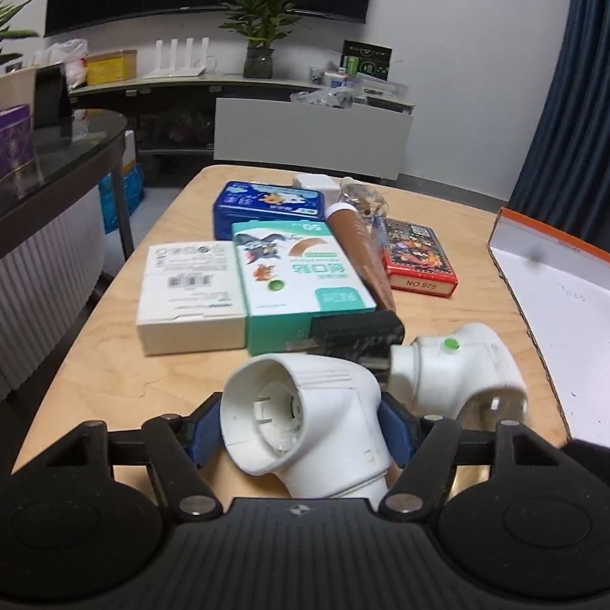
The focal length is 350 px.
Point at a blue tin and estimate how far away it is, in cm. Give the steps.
Position in the image: (269, 209)
Edges: (212, 210), (324, 210)
Size in the image = 324 − 212 = 112 px
Real size ≈ 8.9 cm
Depth = focal length × real size ÷ size in the image = 350 × 8.9 ÷ 112 = 27.8 cm
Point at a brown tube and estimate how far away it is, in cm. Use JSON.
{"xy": [360, 244], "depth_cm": 23.4}
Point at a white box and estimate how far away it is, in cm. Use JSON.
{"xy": [189, 290], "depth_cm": 18.7}
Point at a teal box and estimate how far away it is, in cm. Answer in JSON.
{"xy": [299, 277], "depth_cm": 19.9}
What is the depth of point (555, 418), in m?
0.181
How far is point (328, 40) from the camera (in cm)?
106.1
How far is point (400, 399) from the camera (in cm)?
16.0
